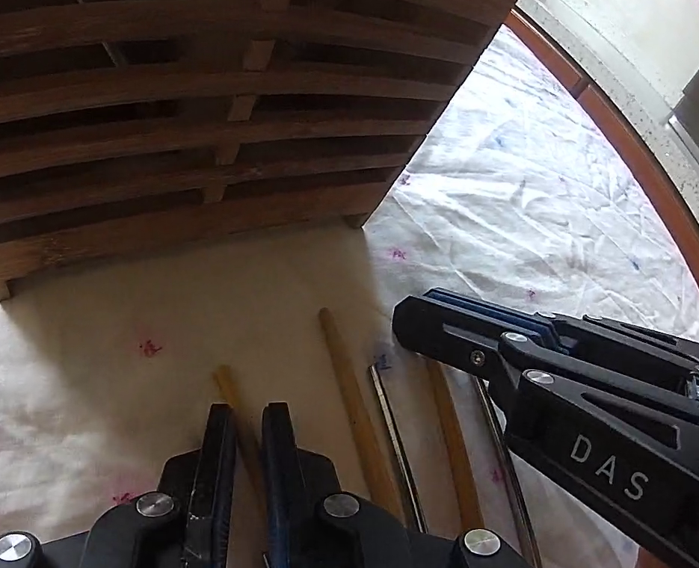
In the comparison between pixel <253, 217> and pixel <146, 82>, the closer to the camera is pixel <146, 82>.
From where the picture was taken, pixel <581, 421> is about 9.8 centimeters away.
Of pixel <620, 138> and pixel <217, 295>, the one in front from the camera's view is pixel <217, 295>.
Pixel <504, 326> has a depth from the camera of 13.6 centimeters.
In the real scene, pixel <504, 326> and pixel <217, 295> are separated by 8.9 centimeters, point to point.
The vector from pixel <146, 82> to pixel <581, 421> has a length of 12.2 centimeters.
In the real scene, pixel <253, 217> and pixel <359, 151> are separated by 4.0 centimeters, point to point.
